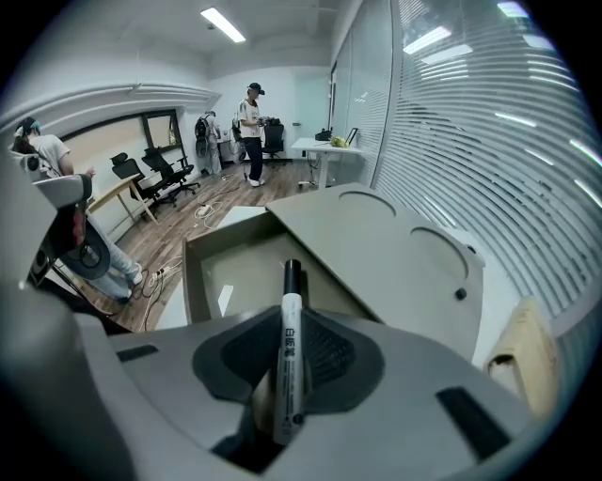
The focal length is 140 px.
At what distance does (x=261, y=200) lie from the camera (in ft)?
6.315

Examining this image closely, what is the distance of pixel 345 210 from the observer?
6.44 inches

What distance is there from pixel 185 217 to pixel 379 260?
210.4 centimetres

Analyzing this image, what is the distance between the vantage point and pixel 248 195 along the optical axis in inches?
80.20

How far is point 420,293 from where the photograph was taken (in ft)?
0.266

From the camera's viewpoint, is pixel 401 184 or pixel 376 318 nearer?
pixel 376 318

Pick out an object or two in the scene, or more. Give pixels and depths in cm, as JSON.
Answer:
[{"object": "open drawer", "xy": [241, 272], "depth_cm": 14.8}, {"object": "black cap", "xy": [293, 277], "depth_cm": 12.4}]

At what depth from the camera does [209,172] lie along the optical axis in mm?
2809

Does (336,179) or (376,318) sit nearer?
(376,318)

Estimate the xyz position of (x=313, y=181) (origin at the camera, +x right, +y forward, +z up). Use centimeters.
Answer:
(34.1, 232.9, 99.8)

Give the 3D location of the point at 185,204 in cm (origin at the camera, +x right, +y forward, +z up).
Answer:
(-165.8, 183.5, 54.1)

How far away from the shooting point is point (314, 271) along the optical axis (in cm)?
14.9

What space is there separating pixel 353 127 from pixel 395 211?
1.682 m

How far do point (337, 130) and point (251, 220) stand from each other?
271.1cm

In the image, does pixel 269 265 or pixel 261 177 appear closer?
pixel 269 265

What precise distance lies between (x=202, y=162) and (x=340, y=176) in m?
3.002

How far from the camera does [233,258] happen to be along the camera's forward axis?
0.162 metres

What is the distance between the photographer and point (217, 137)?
95.40 inches
